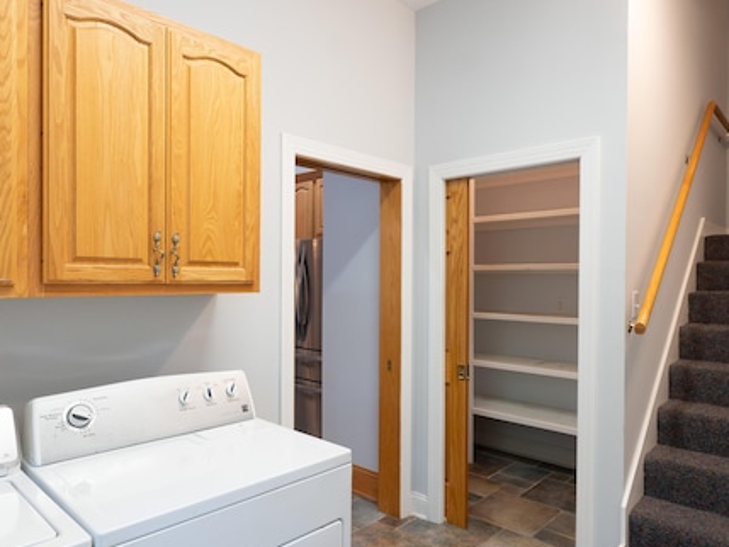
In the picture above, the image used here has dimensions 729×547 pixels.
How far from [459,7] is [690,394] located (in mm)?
2508

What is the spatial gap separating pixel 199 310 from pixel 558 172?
289cm

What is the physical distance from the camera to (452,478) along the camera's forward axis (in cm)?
313

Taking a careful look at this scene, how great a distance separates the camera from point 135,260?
1.63 meters

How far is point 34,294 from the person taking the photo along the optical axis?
1.44 m

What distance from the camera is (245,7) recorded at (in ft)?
7.66

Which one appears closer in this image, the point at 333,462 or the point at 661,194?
the point at 333,462

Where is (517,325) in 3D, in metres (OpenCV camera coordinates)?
(1.25, 0.42, 4.30)

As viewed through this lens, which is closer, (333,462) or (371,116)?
(333,462)

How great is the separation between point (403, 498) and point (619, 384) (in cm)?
148

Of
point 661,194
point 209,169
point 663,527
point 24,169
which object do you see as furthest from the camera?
point 661,194

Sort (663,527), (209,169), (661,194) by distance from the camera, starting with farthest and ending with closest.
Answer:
(661,194), (663,527), (209,169)

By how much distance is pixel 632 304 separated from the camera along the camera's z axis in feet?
8.10

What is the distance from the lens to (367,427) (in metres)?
3.45

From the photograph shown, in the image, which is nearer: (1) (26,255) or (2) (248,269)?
(1) (26,255)

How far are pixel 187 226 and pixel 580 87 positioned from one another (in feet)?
6.36

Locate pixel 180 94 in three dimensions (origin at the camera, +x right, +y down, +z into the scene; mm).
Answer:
(-585, -573, 1734)

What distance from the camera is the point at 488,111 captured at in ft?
9.51

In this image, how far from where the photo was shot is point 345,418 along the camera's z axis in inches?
141

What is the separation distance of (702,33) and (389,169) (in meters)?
2.47

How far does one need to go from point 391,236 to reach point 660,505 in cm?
193

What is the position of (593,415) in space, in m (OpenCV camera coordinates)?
(1.08, 0.67, 2.47)

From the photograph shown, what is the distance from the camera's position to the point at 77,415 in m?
1.59
